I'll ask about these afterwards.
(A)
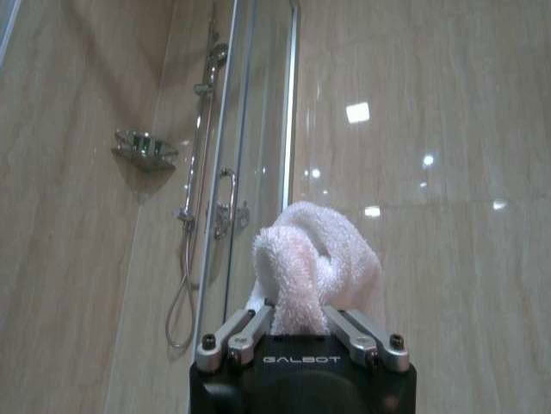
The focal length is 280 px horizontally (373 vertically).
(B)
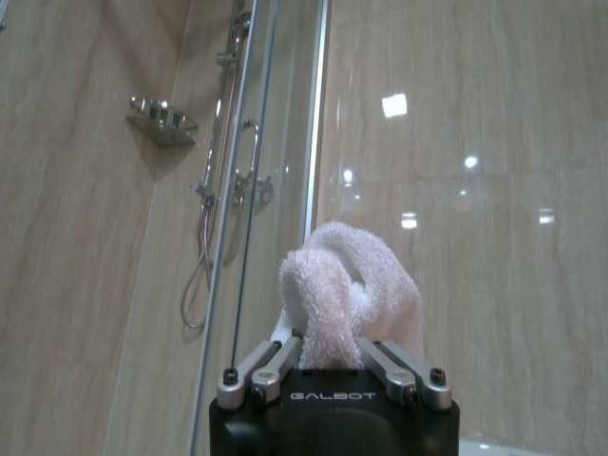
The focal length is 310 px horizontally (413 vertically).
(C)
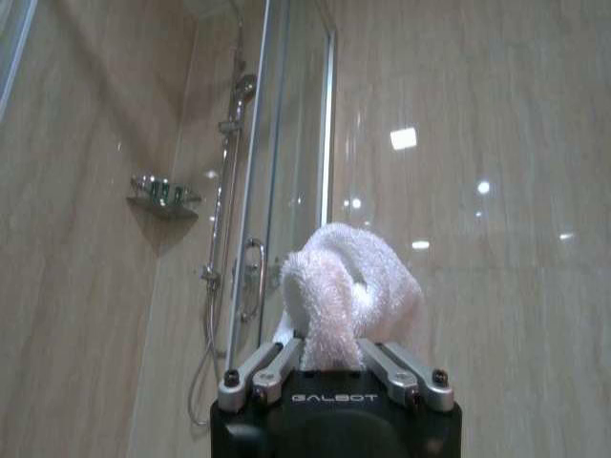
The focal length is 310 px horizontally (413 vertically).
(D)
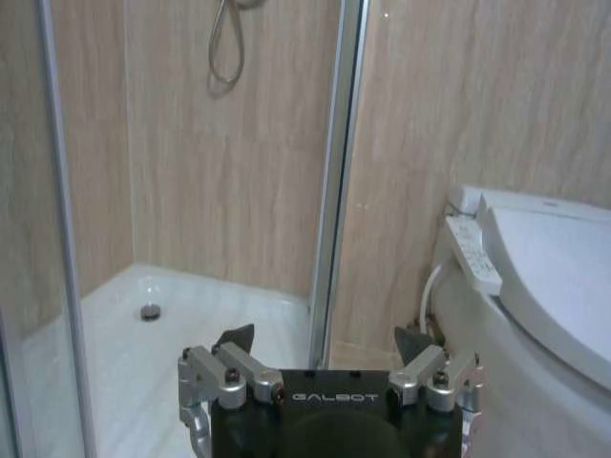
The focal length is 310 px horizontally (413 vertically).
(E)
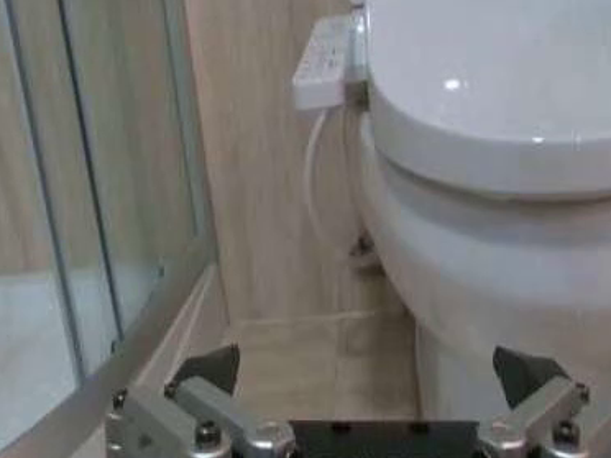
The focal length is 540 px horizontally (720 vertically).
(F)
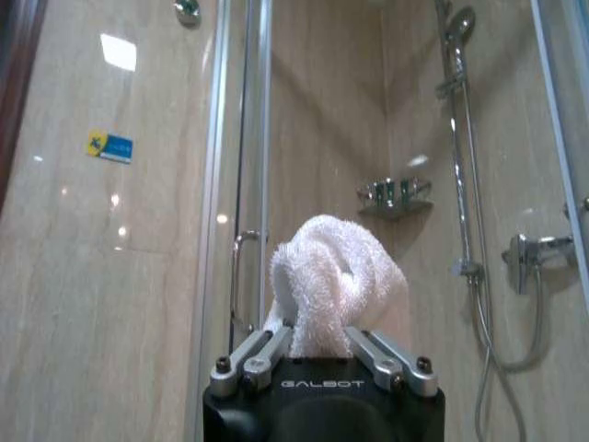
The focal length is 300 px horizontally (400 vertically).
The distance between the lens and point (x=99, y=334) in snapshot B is 129.8 centimetres.
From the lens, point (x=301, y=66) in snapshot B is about 119.9 centimetres away.
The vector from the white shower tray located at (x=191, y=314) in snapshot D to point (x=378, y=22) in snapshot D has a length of 105.8 centimetres.
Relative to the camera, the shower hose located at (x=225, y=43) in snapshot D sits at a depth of 114.5 centimetres.
